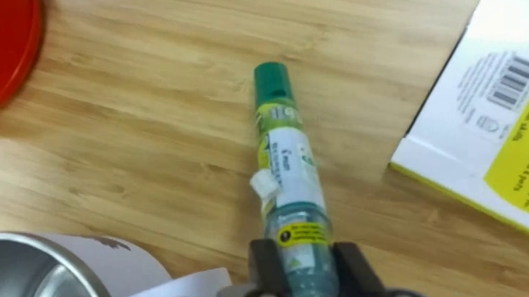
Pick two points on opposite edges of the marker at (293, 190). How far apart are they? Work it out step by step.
True size ≈ 2.1 cm
Opposite edges: (260, 199), (321, 184)
Size in the image = √((321 − 260)² + (199 − 184)²) = 63 px
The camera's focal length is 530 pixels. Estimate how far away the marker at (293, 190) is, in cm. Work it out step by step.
Distance = focal length × true size / size in the image = 530 × 2.1 / 63 = 17.7 cm
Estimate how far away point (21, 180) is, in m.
0.282
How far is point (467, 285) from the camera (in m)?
0.232
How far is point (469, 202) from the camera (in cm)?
22.6
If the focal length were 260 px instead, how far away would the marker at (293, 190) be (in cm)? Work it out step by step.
Distance = focal length × true size / size in the image = 260 × 2.1 / 63 = 8.7 cm
